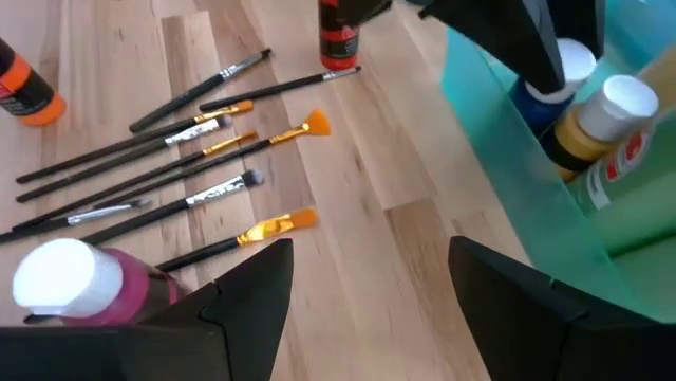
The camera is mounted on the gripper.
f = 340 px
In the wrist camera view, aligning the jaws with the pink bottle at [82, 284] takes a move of 0.105 metres to the left and 0.018 metres down.
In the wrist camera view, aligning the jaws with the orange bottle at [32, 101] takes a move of 0.240 metres to the left and 0.030 metres up.
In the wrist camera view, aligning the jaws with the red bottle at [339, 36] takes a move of 0.015 metres to the left and 0.075 metres up.
